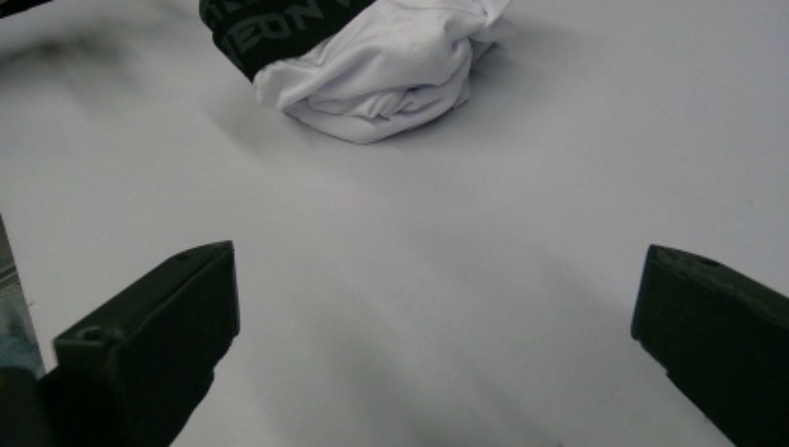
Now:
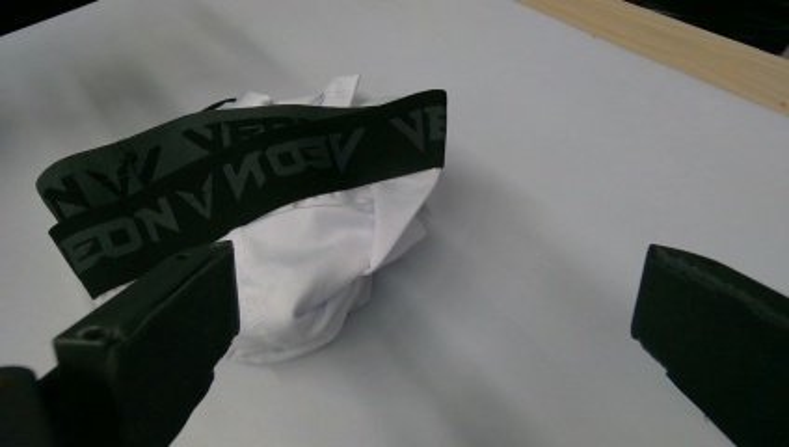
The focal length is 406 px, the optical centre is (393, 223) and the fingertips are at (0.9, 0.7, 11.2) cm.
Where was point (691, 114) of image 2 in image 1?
out of view
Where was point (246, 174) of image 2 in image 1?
out of view
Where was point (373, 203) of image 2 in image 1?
out of view
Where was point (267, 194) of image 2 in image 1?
out of view
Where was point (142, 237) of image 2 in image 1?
[290, 28]
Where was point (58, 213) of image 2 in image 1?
[222, 10]
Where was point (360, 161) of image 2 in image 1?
out of view
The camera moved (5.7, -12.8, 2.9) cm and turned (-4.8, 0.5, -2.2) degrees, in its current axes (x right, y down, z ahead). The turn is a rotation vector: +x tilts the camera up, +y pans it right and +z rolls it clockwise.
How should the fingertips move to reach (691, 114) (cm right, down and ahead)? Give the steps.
Match in image 1: out of view, so can't triangulate
Depth ≈ 25.5 cm
Right of the camera ≈ 18.9 cm
Down from the camera ≈ -6.9 cm
Offset = (right, down, depth) - fingertips = (18.9, -6.9, 25.5) - (0.9, 0.7, 11.2) = (18.0, -7.6, 14.3) cm
Is that point where the fingertips would close? no
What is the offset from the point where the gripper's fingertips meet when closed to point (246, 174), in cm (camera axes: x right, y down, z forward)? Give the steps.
Match in image 1: out of view, so can't triangulate
Depth ≈ 17.1 cm
Right of the camera = (x - centre x) · depth / focal length = (246 - 393) · 17.1 / 406 = -6.2 cm
Down from the camera = (y - centre y) · depth / focal length = (174 - 223) · 17.1 / 406 = -2.1 cm
Offset = (right, down, depth) - fingertips = (-6.2, -2.1, 17.1) - (0.9, 0.7, 11.2) = (-7.1, -2.8, 5.9) cm
Is that point where the fingertips would close? no
